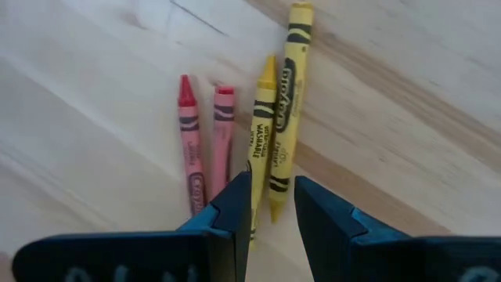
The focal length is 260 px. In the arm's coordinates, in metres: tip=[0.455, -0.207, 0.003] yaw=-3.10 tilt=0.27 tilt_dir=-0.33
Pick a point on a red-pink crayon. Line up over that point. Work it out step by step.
Red-pink crayon: pixel (189, 110)
Going straight down, the gripper lands at: (280, 181)
Error right in the picture ≈ -0.041 m
Error up in the picture ≈ 0.030 m
Picture right, in the arm's axes = (cos(yaw), sin(yaw)) = (cos(-3.10), sin(-3.10)) = (-0.999, -0.042)
Picture up, in the arm's axes = (-sin(yaw), cos(yaw)) = (0.042, -0.999)
Move = error right × picture right + error up × picture up = -0.041 × (-0.999, -0.042) + 0.030 × (0.042, -0.999) = (0.042, -0.028) m
Goal = tip + move = (0.455, -0.207) + (0.042, -0.028) = (0.497, -0.235) m
Length of the move = √(0.042² + (-0.028)²) = 0.050 m
Lined up before moving (within 0.02 m)? 0.050 ≥ 0.02, so no
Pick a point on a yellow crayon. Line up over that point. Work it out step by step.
Yellow crayon: pixel (291, 83)
Going straight down, the gripper lands at: (280, 181)
Error right in the picture ≈ 0.004 m
Error up in the picture ≈ 0.042 m
Picture right, in the arm's axes = (cos(yaw), sin(yaw)) = (cos(-3.10), sin(-3.10)) = (-0.999, -0.042)
Picture up, in the arm's axes = (-sin(yaw), cos(yaw)) = (0.042, -0.999)
Move = error right × picture right + error up × picture up = 0.004 × (-0.999, -0.042) + 0.042 × (0.042, -0.999) = (-0.002, -0.042) m
Goal = tip + move = (0.455, -0.207) + (-0.002, -0.042) = (0.453, -0.249) m
Length of the move = √((-0.002)² + (-0.042)²) = 0.042 m
Lined up before moving (within 0.02 m)? 0.042 ≥ 0.02, so no
